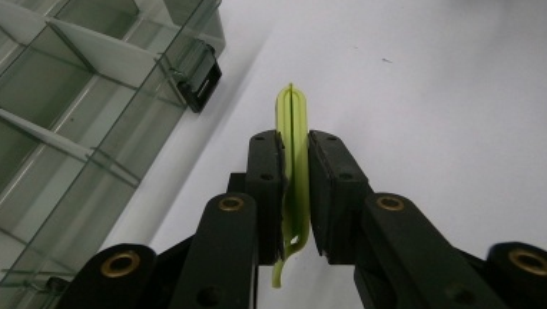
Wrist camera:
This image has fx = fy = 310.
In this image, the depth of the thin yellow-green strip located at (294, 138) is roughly ninety-eight millimetres.
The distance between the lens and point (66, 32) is one hundred forty-eight millimetres.
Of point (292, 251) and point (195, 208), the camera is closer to point (292, 251).
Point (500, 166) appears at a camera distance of one hundred fifty millimetres.
